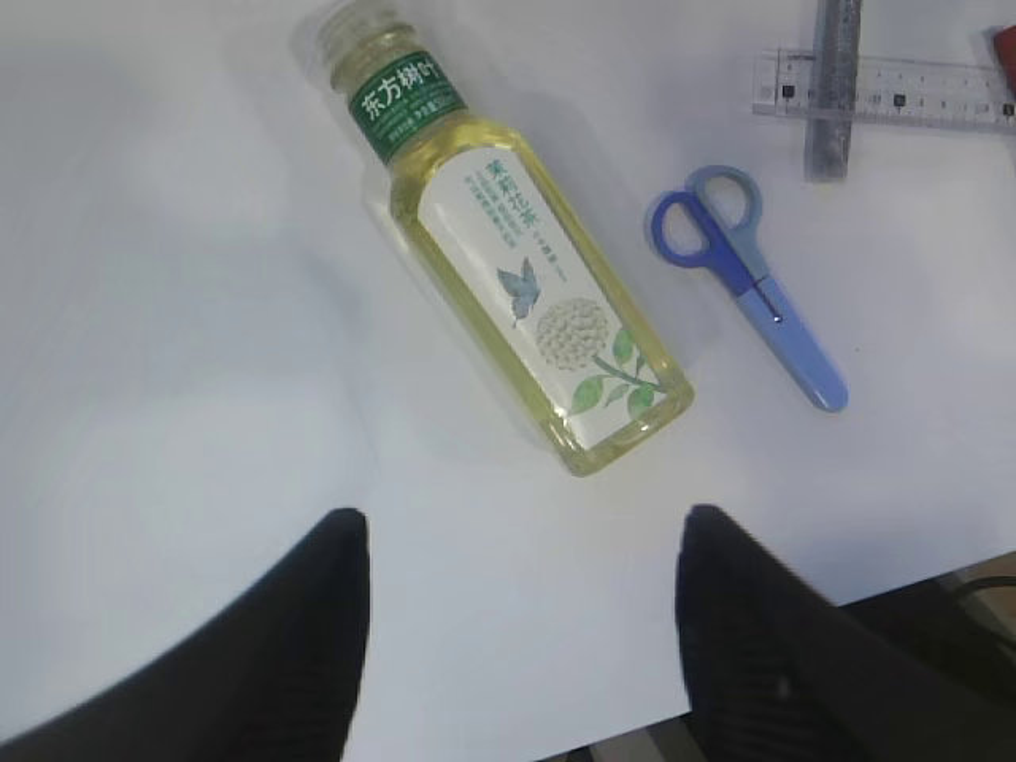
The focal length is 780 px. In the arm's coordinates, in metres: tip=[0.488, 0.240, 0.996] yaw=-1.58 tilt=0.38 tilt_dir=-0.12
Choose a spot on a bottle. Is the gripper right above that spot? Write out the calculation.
Bottle: at (478, 205)
Going straight down, the gripper lands at: (494, 432)
Error right in the image ≈ -0.008 m
Error up in the image ≈ 0.088 m
Image right, in the arm's axes = (cos(yaw), sin(yaw)) = (cos(-1.58), sin(-1.58)) = (-0.009, -1.000)
Image up, in the arm's axes = (-sin(yaw), cos(yaw)) = (1.000, -0.009)
Move = error right × image right + error up × image up = -0.008 × (-0.009, -1.000) + 0.088 × (1.000, -0.009) = (0.088, 0.007) m
New position = tip + move = (0.488, 0.240) + (0.088, 0.007) = (0.576, 0.247) m
Distance to move = √(0.088² + 0.007²) = 0.088 m
Lined up (within 0.02 m)? 0.088 ≥ 0.02, so no
